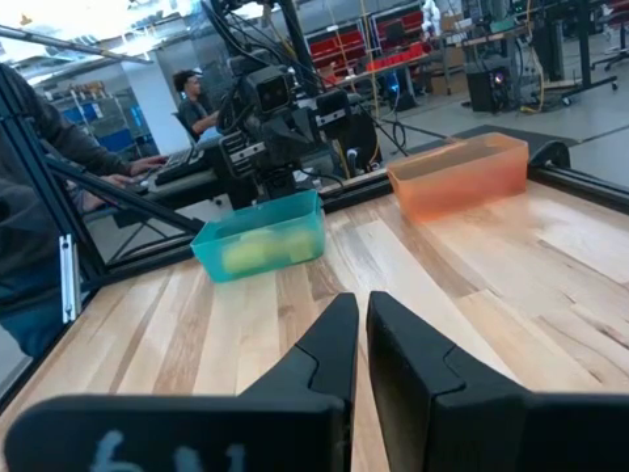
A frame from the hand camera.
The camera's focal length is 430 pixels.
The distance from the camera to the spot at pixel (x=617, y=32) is 4467 millimetres.
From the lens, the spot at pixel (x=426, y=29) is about 4219 millimetres away.
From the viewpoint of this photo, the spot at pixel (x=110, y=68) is 4014 millimetres away.
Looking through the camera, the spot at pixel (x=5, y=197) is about 721 millimetres away.
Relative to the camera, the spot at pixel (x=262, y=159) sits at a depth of 586 millimetres.
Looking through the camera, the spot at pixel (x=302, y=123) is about 550 millimetres away.
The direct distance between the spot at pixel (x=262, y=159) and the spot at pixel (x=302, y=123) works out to 76 millimetres.
